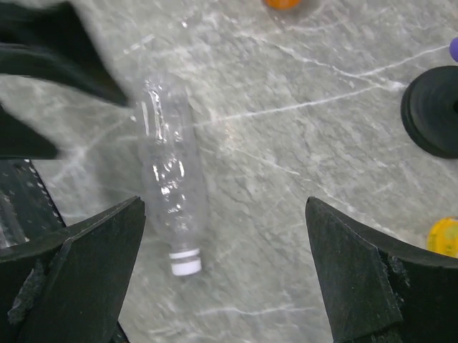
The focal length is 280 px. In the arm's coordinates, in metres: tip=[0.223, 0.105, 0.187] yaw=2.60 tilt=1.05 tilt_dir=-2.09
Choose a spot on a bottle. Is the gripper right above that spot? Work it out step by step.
Bottle: pixel (174, 196)
Where the gripper would land: (237, 213)
Gap right in the image ≈ -0.075 m
Gap up in the image ≈ 0.019 m
Image right, in the arm's axes = (cos(yaw), sin(yaw)) = (cos(2.60), sin(2.60)) = (-0.857, 0.516)
Image up, in the arm's axes = (-sin(yaw), cos(yaw)) = (-0.516, -0.857)
Move = gap right · image right + gap up · image up = -0.075 · (-0.857, 0.516) + 0.019 · (-0.516, -0.857) = (0.054, -0.055) m
New position = tip + move = (0.223, 0.105) + (0.054, -0.055) = (0.277, 0.050) m
Distance to move = √(0.054² + (-0.055)²) = 0.077 m
Lined up (within 0.02 m)? 0.077 ≥ 0.02, so no
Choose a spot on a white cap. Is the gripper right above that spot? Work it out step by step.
White cap: pixel (180, 269)
Where the gripper would land: (237, 213)
Gap right in the image ≈ -0.059 m
Gap up in the image ≈ -0.060 m
Image right, in the arm's axes = (cos(yaw), sin(yaw)) = (cos(2.60), sin(2.60)) = (-0.857, 0.516)
Image up, in the arm's axes = (-sin(yaw), cos(yaw)) = (-0.516, -0.857)
Move = gap right · image right + gap up · image up = -0.059 · (-0.857, 0.516) + (-0.060) · (-0.516, -0.857) = (0.082, 0.021) m
New position = tip + move = (0.223, 0.105) + (0.082, 0.021) = (0.305, 0.126) m
Distance to move = √(0.082² + 0.021²) = 0.085 m
Lined up (within 0.02 m)? 0.085 ≥ 0.02, so no
